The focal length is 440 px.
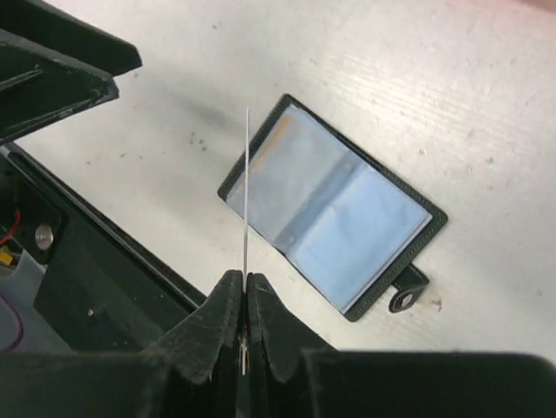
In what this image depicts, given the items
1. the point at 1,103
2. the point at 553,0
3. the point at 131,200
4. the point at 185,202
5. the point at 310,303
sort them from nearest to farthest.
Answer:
the point at 1,103 < the point at 553,0 < the point at 310,303 < the point at 185,202 < the point at 131,200

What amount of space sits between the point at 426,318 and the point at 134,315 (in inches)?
10.85

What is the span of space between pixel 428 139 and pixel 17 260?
18.61 inches

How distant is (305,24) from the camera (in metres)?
0.351

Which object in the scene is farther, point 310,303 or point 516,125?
point 310,303

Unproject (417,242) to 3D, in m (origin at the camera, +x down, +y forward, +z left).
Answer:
(0.023, 0.304, -0.095)

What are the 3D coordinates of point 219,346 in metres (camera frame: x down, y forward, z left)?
(0.026, 0.081, 0.011)

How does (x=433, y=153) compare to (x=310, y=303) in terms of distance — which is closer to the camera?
(x=433, y=153)

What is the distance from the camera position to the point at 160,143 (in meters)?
0.413

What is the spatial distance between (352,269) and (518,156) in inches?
5.13

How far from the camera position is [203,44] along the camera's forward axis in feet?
1.290

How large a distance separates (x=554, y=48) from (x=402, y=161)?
0.362 feet

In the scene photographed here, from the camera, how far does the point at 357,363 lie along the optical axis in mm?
33

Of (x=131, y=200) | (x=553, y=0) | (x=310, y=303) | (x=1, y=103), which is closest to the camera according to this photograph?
(x=1, y=103)

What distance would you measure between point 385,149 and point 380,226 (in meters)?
0.057

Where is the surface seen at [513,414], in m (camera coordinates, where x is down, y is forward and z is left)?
(0.015, 0.031, -0.017)

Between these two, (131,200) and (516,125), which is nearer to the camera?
(516,125)

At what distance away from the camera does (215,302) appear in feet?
0.354

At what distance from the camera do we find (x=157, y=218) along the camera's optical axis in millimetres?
414

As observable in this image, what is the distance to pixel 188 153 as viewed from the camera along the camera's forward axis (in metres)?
0.399

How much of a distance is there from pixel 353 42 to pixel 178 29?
0.560 feet

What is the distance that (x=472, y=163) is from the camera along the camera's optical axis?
0.976 feet

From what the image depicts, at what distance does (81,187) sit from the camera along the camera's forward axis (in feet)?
1.512
